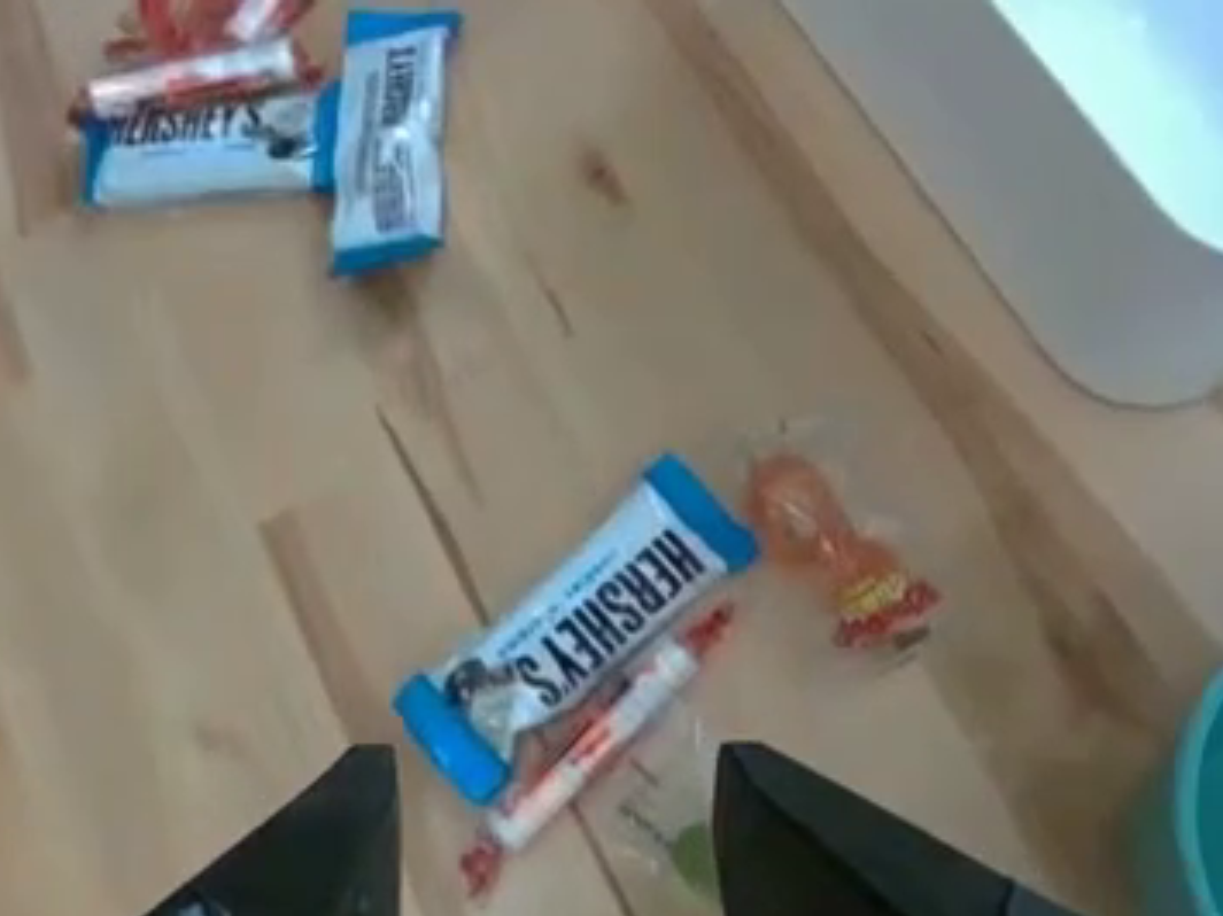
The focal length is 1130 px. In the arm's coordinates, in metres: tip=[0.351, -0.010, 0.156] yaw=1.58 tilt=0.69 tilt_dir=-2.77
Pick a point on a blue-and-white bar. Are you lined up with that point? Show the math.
Blue-and-white bar: at (573, 638)
Where the gripper would land if lowered vertically: (723, 881)
Gap right in the picture ≈ -0.031 m
Gap up in the picture ≈ 0.056 m
Picture right, in the arm's axes = (cos(yaw), sin(yaw)) = (cos(1.58), sin(1.58)) = (-0.009, 1.000)
Picture up, in the arm's axes = (-sin(yaw), cos(yaw)) = (-1.000, -0.009)
Move = gap right × picture right + gap up × picture up = -0.031 × (-0.009, 1.000) + 0.056 × (-1.000, -0.009) = (-0.056, -0.032) m
Target = tip + move = (0.351, -0.010) + (-0.056, -0.032) = (0.295, -0.042) m
Length of the move = √((-0.056)² + (-0.032)²) = 0.064 m
Lined up (within 0.02 m)? 0.064 ≥ 0.02, so no
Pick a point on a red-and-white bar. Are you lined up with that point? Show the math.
Red-and-white bar: at (590, 738)
Where the gripper would land if lowered vertically: (723, 881)
Gap right in the picture ≈ -0.029 m
Gap up in the picture ≈ 0.032 m
Picture right, in the arm's axes = (cos(yaw), sin(yaw)) = (cos(1.58), sin(1.58)) = (-0.009, 1.000)
Picture up, in the arm's axes = (-sin(yaw), cos(yaw)) = (-1.000, -0.009)
Move = gap right × picture right + gap up × picture up = -0.029 × (-0.009, 1.000) + 0.032 × (-1.000, -0.009) = (-0.032, -0.029) m
Target = tip + move = (0.351, -0.010) + (-0.032, -0.029) = (0.319, -0.039) m
Length of the move = √((-0.032)² + (-0.029)²) = 0.043 m
Lined up (within 0.02 m)? 0.043 ≥ 0.02, so no
